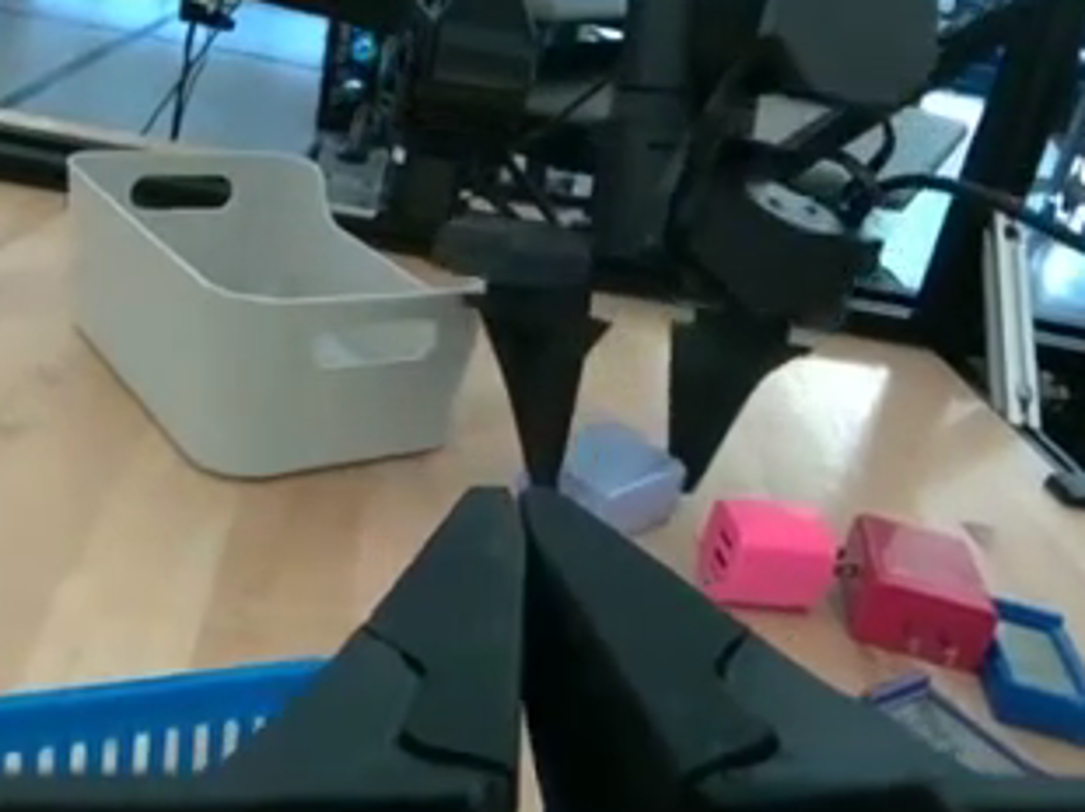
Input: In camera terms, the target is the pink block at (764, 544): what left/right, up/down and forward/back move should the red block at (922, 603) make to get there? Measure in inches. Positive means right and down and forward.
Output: (-2.2, -0.8, +0.3)
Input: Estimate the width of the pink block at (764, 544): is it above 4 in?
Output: No.
